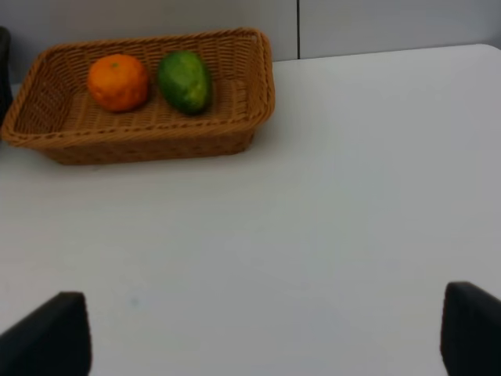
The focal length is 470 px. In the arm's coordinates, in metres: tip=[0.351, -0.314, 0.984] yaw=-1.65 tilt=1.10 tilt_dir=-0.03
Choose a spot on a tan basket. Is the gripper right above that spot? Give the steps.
Tan basket: pixel (141, 146)
Where the gripper would land: below the picture
Gap right in the picture ≈ -0.141 m
Gap up in the picture ≈ 0.309 m
Picture right, in the arm's axes = (cos(yaw), sin(yaw)) = (cos(-1.65), sin(-1.65)) = (-0.079, -0.997)
Picture up, in the arm's axes = (-sin(yaw), cos(yaw)) = (0.997, -0.079)
Move = gap right × picture right + gap up × picture up = -0.141 × (-0.079, -0.997) + 0.309 × (0.997, -0.079) = (0.319, 0.116) m
Goal = tip + move = (0.351, -0.314) + (0.319, 0.116) = (0.670, -0.198) m
Length of the move = √(0.319² + 0.116²) = 0.339 m
Lined up (within 0.02 m)? 0.339 ≥ 0.02, so no
